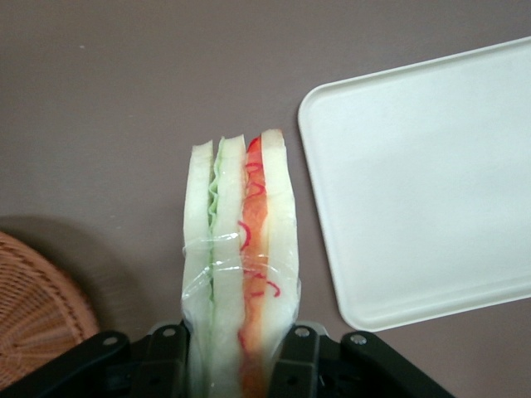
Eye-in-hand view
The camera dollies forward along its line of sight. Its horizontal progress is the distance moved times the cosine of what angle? Around 88°
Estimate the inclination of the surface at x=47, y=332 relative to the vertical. Around 88°
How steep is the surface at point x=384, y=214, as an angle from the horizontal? Around 1°
